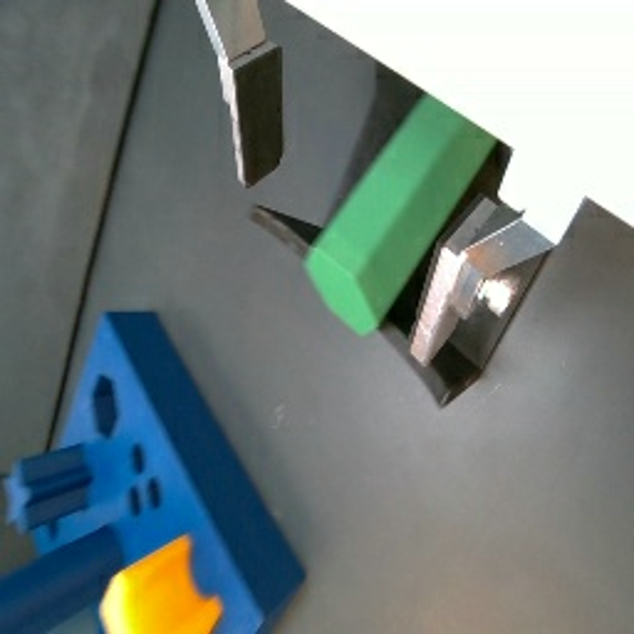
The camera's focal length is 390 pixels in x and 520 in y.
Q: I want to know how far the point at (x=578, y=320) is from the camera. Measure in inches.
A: 7.4 inches
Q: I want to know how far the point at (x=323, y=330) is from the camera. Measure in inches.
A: 10.6 inches
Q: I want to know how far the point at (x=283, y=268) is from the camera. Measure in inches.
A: 11.3 inches
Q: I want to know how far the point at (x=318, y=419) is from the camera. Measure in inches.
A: 10.7 inches
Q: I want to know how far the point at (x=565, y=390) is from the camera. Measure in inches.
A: 7.5 inches
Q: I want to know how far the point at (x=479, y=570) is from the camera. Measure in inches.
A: 8.4 inches
